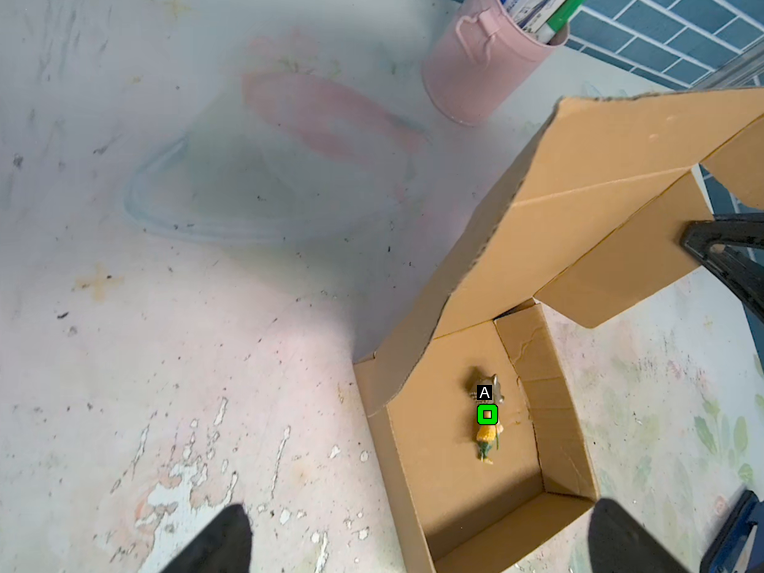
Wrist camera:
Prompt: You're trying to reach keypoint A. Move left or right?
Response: Right.

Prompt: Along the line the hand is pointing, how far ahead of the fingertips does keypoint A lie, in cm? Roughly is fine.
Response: ~21 cm.

